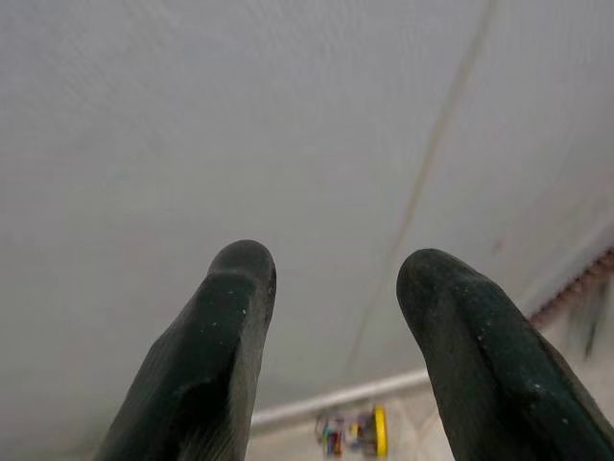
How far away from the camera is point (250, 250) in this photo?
0.095 m

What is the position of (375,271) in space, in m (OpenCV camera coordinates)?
(0.060, 0.038, 0.359)

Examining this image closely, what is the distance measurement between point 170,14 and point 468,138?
196 millimetres

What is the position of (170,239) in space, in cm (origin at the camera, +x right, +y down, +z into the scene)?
(-9.1, 0.6, 25.4)

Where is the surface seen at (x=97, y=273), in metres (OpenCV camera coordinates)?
(-0.141, 0.029, 0.259)

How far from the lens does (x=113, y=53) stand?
0.531ft

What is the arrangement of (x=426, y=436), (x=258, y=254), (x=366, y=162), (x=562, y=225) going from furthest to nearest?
(x=426, y=436) > (x=562, y=225) > (x=366, y=162) > (x=258, y=254)

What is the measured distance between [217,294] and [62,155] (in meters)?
0.166

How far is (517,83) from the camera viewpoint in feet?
0.774

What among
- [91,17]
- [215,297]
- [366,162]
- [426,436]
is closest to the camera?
[215,297]

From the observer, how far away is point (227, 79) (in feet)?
0.604

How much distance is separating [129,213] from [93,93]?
0.252 ft

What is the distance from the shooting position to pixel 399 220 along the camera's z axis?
1.020 feet

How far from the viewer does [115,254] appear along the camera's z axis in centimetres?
25.0

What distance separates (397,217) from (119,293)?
215mm

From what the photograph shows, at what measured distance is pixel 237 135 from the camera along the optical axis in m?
0.209

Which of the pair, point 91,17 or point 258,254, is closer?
point 258,254

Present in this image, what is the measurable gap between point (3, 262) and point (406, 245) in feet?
0.945

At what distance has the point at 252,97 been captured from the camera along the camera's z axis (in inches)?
7.66

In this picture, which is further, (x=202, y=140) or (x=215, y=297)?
(x=202, y=140)

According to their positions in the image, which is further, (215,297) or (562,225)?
(562,225)

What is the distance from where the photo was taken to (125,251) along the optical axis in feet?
0.821

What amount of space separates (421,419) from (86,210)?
0.747m
